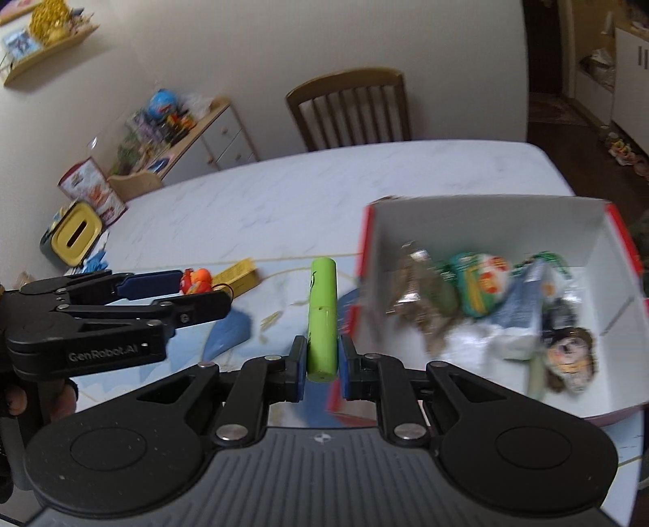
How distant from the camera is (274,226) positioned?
50.8 centimetres

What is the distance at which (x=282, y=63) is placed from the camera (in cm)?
101.6

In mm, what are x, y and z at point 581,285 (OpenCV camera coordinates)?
(321, 18, 271)

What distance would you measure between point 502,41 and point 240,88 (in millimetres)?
1114

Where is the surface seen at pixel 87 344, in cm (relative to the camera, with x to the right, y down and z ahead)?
(-10.2, 3.2, 10.1)

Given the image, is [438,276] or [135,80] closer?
[438,276]

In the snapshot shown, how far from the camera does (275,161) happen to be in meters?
0.66

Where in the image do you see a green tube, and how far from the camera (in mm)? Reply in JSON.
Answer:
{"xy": [323, 316], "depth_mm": 148}

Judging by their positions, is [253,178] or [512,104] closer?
[253,178]

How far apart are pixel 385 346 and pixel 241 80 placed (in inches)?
49.61

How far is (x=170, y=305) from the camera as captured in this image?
155mm

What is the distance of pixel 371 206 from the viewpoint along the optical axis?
0.30m

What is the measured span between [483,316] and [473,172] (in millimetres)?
295

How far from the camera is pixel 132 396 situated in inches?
2.43

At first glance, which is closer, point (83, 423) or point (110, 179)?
point (83, 423)

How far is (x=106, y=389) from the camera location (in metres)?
0.39

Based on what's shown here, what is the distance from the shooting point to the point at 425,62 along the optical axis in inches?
36.36

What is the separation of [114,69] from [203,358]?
1.33 metres
